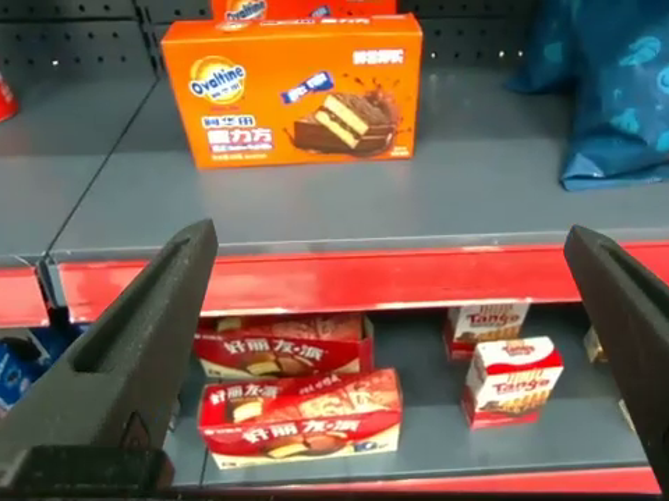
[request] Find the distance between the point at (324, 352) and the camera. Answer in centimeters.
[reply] 62.2cm
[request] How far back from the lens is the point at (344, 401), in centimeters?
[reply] 55.1cm
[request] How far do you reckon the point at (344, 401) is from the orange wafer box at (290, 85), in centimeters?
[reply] 37.4cm
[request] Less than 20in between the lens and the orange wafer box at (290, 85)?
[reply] yes
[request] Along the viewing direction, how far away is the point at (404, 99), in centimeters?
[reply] 34.9cm
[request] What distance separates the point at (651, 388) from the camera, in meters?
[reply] 0.084m
